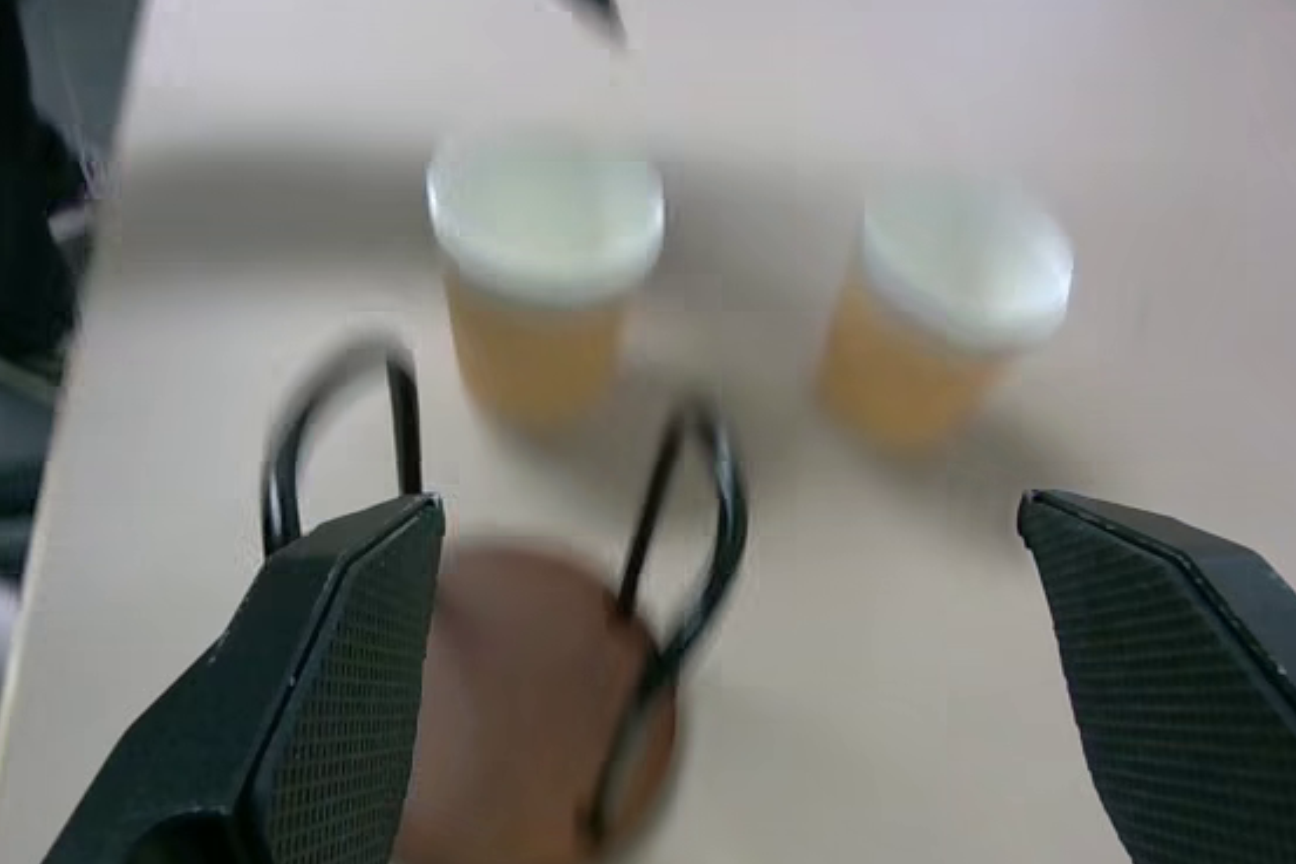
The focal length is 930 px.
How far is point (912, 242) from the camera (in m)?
0.32
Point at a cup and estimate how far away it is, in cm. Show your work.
Location: (962, 272)
Edge pixels: (843, 288), (1039, 346)
Size in pixels = sqrt((1039 - 843)**2 + (346 - 288)**2) = 204 px
True size ~ 6.6 cm
Depth = focal length * true size / size in pixels = 930 * 6.6 / 204 = 30.1 cm
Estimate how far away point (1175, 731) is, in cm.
7.4
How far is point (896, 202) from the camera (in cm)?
32.0
